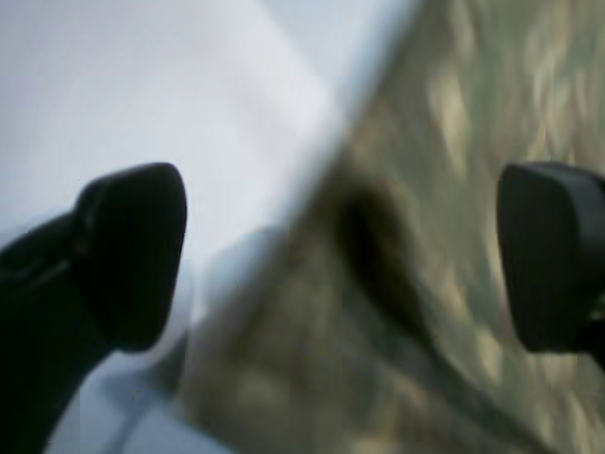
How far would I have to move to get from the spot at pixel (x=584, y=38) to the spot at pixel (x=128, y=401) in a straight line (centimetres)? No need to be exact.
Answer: 30 cm
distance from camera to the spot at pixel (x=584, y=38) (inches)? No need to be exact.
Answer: 10 in
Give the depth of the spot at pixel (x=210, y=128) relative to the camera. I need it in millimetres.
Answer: 175 mm
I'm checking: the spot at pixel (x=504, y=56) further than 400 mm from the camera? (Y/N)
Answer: N
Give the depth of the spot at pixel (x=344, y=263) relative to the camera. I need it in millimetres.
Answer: 180 mm
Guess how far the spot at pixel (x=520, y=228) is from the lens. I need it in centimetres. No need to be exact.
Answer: 8 cm
